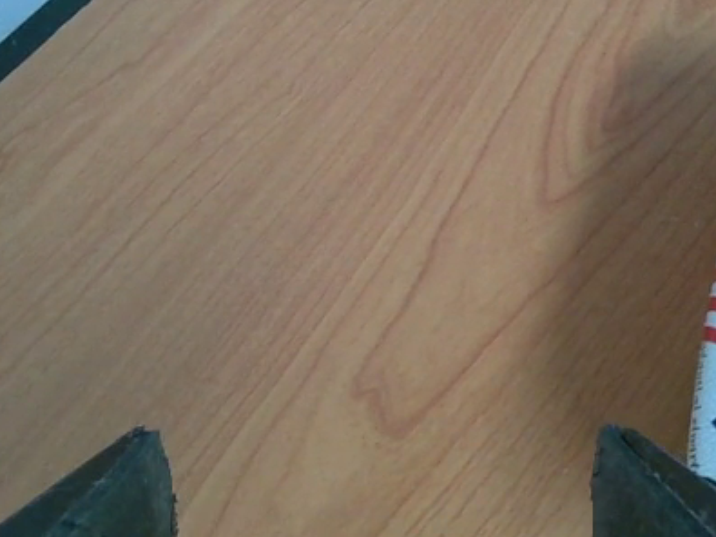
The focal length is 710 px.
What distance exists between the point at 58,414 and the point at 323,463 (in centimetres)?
8.8

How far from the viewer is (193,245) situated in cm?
24.7

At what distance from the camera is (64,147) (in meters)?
0.266

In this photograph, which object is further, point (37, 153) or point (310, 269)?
point (37, 153)

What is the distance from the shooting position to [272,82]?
265 mm

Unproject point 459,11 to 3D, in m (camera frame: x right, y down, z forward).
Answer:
(0.039, -0.098, 0.265)

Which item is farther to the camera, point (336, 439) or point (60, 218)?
point (60, 218)

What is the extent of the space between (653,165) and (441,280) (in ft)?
0.271

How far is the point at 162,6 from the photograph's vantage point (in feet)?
0.927

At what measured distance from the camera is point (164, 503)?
0.101 m

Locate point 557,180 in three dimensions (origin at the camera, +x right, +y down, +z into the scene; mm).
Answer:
(68, -30, 239)

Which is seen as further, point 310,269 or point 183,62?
point 183,62

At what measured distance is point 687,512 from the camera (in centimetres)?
7.0

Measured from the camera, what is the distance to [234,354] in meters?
0.233

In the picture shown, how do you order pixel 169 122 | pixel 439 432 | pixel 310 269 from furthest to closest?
pixel 169 122 > pixel 310 269 > pixel 439 432

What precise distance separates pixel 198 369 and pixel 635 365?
137 mm

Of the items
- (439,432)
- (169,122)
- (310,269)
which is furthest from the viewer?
(169,122)

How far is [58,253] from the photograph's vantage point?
252mm

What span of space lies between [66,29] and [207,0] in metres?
0.059

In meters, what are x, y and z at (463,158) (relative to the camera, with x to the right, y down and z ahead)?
(0.037, -0.038, 0.246)

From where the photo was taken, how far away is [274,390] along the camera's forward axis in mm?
228

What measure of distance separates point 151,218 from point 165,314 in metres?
0.036

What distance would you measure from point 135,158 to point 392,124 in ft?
0.314
